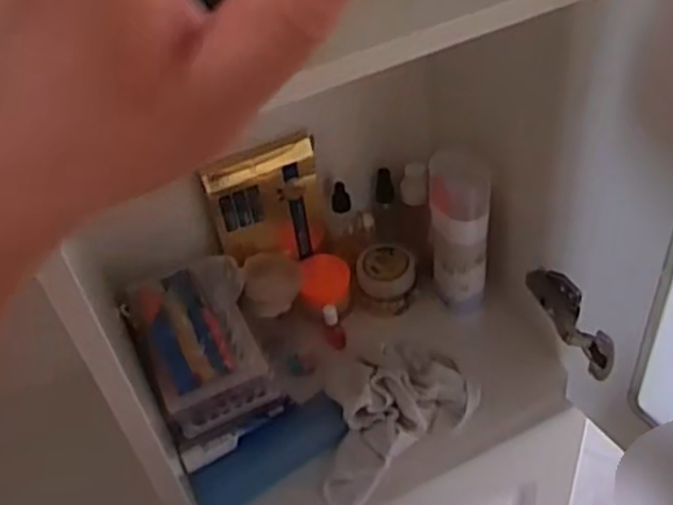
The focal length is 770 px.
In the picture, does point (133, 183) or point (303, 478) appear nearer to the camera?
point (133, 183)

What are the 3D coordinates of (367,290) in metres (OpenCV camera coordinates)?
(0.033, 0.040, 0.824)

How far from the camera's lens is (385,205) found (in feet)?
2.86

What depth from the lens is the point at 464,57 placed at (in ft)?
2.62

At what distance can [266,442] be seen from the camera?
72.9 cm

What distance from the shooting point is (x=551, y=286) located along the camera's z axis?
71.2 cm

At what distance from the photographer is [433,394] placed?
28.51 inches

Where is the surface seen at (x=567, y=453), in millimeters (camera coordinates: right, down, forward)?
(245, 213, 813)

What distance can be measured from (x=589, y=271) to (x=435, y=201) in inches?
6.73

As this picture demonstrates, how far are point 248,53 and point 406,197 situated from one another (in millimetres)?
690

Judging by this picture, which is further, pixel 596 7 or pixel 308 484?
pixel 308 484

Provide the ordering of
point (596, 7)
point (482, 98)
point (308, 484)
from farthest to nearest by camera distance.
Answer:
point (482, 98)
point (308, 484)
point (596, 7)

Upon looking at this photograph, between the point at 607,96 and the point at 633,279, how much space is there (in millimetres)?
147

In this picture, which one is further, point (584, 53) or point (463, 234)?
point (463, 234)

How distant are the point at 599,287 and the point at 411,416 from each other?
21.0 centimetres

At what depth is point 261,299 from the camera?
806mm

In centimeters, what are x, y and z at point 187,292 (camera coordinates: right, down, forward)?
(-14.3, 3.9, 74.2)

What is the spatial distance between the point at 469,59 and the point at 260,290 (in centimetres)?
32.8

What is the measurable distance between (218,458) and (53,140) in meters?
0.58

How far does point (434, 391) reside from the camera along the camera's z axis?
0.72 metres

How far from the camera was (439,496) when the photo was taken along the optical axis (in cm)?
75.1

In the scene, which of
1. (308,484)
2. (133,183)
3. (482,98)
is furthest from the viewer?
(482,98)

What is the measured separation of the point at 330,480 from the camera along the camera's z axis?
70.9 centimetres
